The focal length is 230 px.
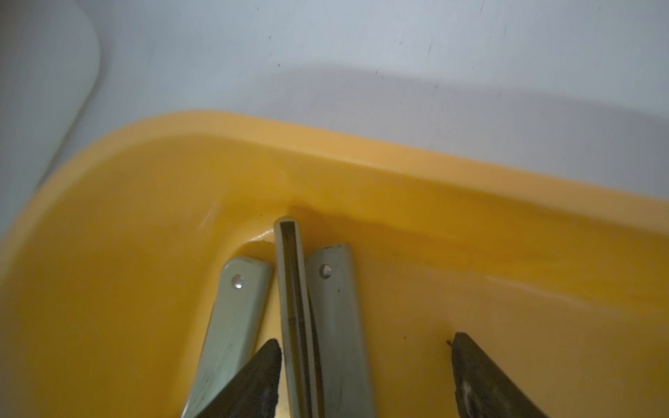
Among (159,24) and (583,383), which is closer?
(583,383)

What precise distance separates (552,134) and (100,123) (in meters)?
0.241

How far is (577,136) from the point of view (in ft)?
0.345

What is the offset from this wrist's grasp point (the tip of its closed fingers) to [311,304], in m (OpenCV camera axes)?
(-0.017, -0.016, 0.002)

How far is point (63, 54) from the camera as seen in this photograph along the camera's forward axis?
0.135m

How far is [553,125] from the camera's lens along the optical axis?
107 mm

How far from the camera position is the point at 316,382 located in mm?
89

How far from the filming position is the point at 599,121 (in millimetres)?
105

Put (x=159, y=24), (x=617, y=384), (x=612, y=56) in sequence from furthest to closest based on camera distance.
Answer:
(x=159, y=24) > (x=612, y=56) > (x=617, y=384)

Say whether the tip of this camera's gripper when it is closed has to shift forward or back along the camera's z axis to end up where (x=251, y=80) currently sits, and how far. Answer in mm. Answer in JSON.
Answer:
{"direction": "forward", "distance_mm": 37}

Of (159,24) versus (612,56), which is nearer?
(612,56)

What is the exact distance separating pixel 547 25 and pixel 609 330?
0.431 feet

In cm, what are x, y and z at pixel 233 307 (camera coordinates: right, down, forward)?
(-4.6, 3.7, 10.0)

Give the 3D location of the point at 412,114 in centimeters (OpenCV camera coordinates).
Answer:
(3.6, -4.6, 11.7)

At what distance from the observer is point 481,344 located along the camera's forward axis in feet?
0.307

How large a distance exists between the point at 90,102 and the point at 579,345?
0.271m

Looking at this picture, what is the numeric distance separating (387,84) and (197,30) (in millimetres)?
121

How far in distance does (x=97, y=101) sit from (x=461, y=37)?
8.27 inches

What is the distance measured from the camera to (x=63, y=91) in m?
0.130

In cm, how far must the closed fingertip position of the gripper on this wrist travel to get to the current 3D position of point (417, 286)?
3.6

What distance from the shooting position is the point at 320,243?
10.5 centimetres

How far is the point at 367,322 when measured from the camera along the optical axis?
0.100 m

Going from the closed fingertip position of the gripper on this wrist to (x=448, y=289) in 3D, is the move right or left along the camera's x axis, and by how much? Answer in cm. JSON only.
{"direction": "right", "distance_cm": 4.0}

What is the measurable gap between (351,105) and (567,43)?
10.7cm

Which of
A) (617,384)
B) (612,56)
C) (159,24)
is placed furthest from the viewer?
(159,24)

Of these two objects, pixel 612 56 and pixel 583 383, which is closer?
pixel 583 383

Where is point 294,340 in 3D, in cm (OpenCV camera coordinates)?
(-1.8, 4.5, 8.9)
